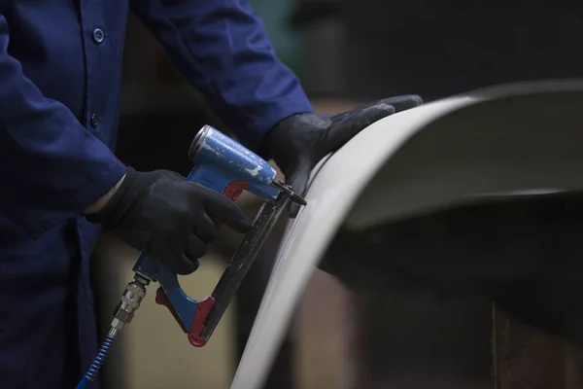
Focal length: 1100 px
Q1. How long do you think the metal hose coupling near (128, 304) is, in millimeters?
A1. Maybe 68 mm.

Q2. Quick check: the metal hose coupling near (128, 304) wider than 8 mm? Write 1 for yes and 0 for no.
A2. 1

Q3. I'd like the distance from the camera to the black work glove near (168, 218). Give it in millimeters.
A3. Close to 1095 mm.

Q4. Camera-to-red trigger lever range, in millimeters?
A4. Around 1119 mm.

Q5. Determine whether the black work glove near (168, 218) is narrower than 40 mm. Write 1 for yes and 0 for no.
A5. 0

